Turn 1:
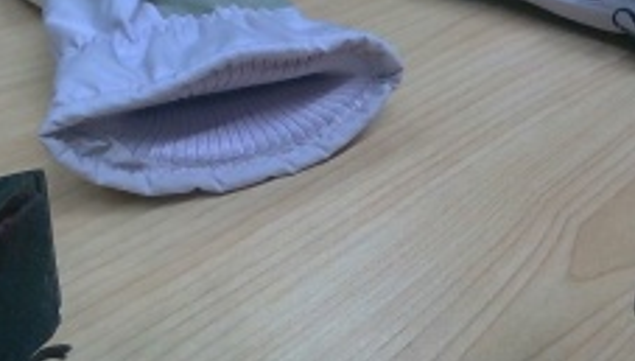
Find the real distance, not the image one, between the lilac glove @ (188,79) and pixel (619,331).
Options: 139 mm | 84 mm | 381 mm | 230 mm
139 mm
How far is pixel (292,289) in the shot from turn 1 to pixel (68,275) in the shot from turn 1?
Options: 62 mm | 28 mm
62 mm
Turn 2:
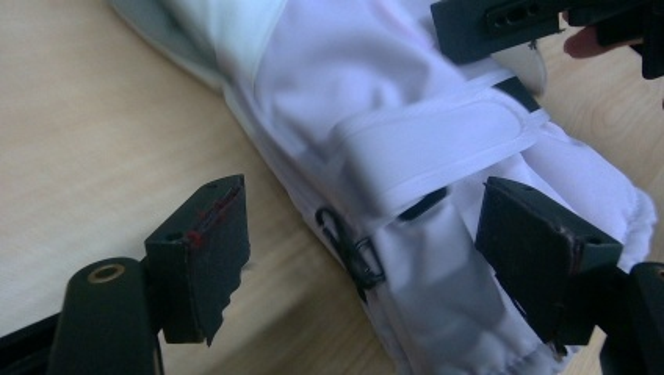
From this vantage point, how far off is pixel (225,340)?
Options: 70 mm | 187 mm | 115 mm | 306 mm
115 mm
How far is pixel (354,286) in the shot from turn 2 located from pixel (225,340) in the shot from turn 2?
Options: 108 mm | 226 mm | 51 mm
51 mm
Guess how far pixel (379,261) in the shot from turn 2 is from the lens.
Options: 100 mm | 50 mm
100 mm
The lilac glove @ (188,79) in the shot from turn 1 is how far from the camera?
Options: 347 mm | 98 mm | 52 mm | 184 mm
184 mm
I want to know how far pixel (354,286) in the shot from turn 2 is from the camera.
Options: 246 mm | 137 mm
137 mm
